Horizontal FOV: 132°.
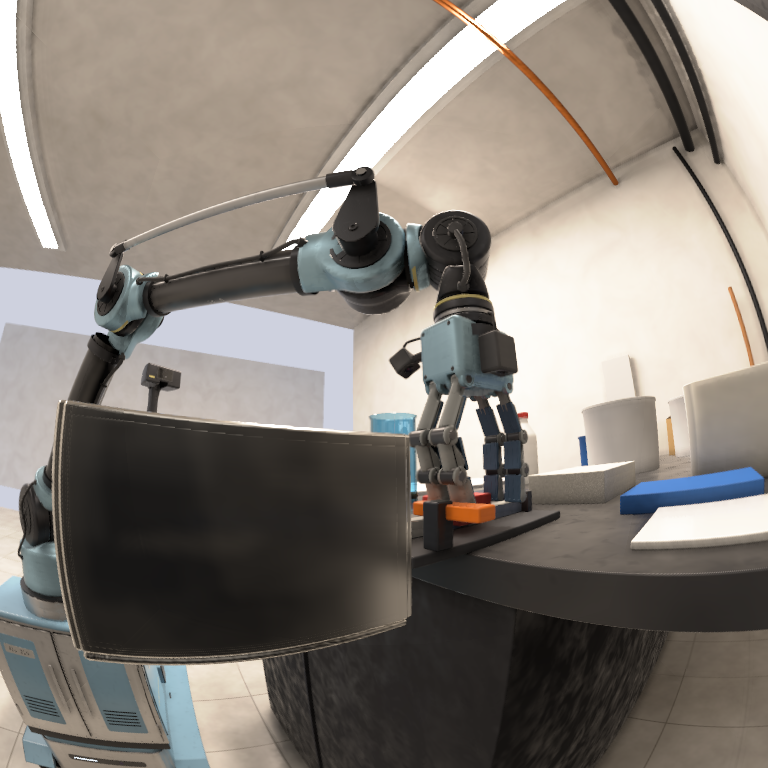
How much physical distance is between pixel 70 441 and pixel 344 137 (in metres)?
2.331

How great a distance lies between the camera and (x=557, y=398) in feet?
7.066

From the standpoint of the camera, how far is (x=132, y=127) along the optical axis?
1.295 m

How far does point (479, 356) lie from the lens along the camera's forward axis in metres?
0.289

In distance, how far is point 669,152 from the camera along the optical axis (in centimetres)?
133.0

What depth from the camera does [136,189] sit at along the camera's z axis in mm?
1852

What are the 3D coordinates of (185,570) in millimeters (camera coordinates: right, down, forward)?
(-66, 62, 85)

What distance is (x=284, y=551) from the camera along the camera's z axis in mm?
106

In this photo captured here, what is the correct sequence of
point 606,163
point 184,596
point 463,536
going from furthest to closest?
point 606,163, point 463,536, point 184,596

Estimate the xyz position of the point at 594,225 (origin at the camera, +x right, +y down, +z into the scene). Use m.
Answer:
(1.579, -1.189, 1.945)

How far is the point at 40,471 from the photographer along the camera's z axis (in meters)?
0.392

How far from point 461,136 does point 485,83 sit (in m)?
0.452

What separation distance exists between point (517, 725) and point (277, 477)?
36.3 centimetres

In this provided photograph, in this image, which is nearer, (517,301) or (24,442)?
(517,301)

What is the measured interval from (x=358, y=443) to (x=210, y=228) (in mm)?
3222

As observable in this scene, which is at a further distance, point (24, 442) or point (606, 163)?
point (24, 442)

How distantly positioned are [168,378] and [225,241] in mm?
2309

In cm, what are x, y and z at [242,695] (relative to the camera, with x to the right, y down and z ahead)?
(-55.3, 121.8, 80.3)

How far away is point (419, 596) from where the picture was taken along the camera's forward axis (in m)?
0.299

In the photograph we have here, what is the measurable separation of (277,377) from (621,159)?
6515 millimetres

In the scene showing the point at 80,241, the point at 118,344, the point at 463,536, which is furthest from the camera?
the point at 80,241

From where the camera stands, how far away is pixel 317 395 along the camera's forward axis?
700.2 centimetres

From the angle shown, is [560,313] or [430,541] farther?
[560,313]
